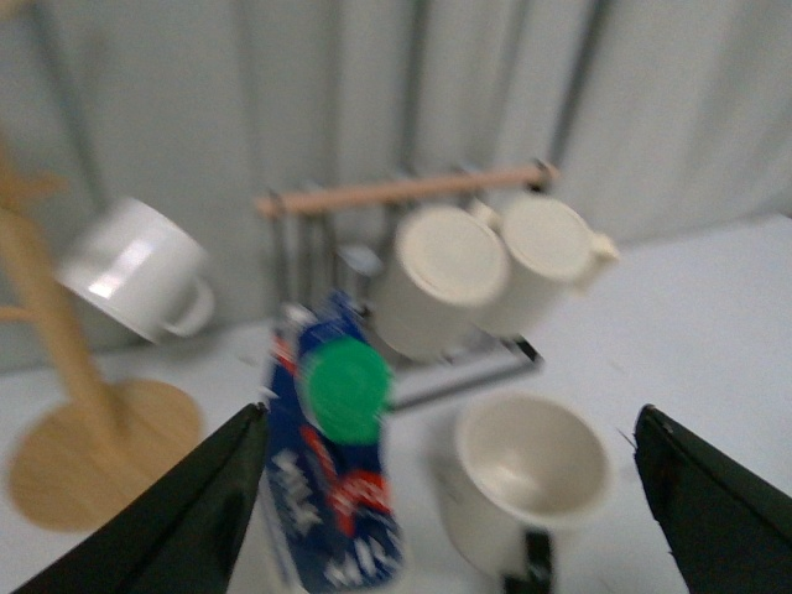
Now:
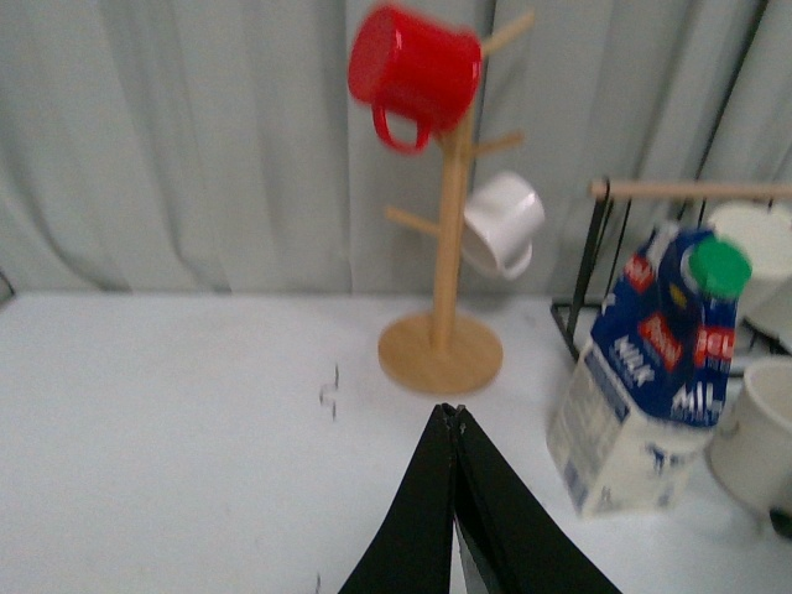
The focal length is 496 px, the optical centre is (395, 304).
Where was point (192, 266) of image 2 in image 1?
out of view
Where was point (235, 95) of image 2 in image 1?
out of view
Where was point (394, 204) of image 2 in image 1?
out of view
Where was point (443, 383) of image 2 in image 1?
[105, 507]
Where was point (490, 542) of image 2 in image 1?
on the gripper
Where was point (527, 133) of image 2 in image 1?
[158, 131]
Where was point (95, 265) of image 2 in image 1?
out of view
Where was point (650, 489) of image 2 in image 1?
out of view
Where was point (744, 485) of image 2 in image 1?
[477, 551]
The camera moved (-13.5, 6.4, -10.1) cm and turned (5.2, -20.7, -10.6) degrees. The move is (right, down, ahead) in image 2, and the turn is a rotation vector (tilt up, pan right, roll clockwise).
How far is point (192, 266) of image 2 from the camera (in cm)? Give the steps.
Match in image 1: out of view, so can't triangulate
Estimated depth: about 56.9 cm
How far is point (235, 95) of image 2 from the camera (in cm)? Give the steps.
Match in image 1: out of view, so can't triangulate
Estimated depth: about 43.6 cm
